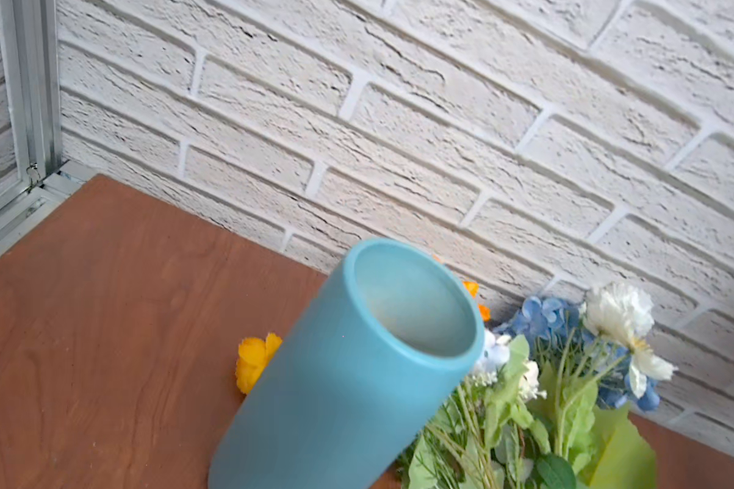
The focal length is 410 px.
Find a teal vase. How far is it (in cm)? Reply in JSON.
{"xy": [384, 343], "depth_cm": 15.8}
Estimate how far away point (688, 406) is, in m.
0.58
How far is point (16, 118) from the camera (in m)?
0.41
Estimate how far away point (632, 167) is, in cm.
40.2
